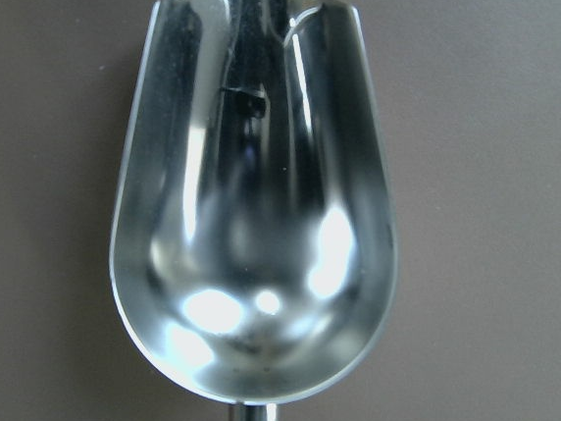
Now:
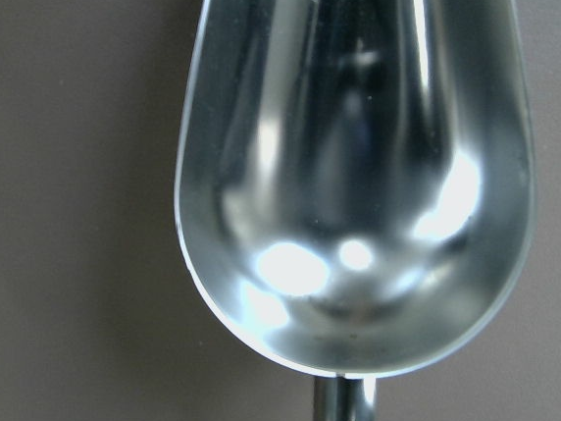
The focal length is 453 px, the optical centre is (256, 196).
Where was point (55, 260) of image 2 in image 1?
[29, 300]
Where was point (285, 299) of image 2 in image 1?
[206, 337]
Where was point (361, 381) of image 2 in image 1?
[264, 407]
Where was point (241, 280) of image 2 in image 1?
[169, 321]
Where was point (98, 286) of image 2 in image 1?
[65, 322]
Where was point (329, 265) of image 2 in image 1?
[244, 308]
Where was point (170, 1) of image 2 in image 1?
[119, 93]
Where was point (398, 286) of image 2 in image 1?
[300, 325]
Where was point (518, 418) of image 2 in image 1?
out of view
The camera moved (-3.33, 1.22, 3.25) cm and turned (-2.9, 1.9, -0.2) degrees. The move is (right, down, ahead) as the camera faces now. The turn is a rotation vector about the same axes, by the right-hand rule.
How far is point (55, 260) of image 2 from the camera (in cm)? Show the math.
In image 1: (29, 300)
Lens distortion: small
Without the rotation = (29, 300) rotated by (2.9, -1.9, 0.2) degrees = (12, 277)
Disparity in x = 12 − 55 = -43 px
Pixels from centre = 12 − 256 = -244 px
Depth = (focal length × move right − pixels from centre × move ahead) / disparity = (453 × (-3.33) − (-244) × 3.25) / (-43) = (-1508.49 − (-793)) / (-43) = -715.49 / (-43) = 16.6 cm
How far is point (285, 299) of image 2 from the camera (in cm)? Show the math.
In image 1: (206, 337)
Lens distortion: small
Without the rotation = (206, 337) rotated by (2.9, -1.9, 0.2) degrees = (191, 313)
Disparity in x = 191 − 285 = -94 px
Pixels from centre = 191 − 256 = -65 px
Depth = (focal length × move right − pixels from centre × move ahead) / disparity = (453 × (-3.33) − (-65) × 3.25) / (-94) = (-1508.49 − (-211.25)) / (-94) = -1297.24 / (-94) = 13.8 cm
